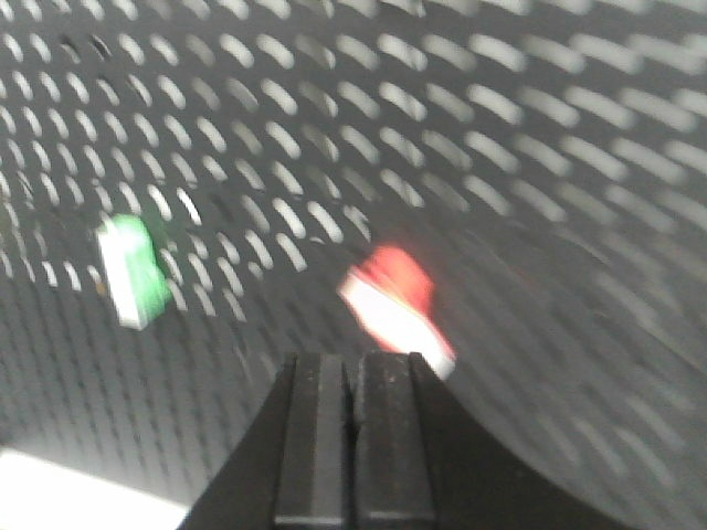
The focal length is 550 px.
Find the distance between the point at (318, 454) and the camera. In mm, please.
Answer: About 80 mm.
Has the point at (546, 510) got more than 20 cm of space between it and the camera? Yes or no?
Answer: No.
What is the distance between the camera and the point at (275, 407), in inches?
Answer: About 3.6 in.
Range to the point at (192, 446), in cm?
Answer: About 28.9 cm.
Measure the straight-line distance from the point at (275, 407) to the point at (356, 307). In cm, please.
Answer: About 12.9 cm.
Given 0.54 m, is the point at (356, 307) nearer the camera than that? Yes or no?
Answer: Yes.
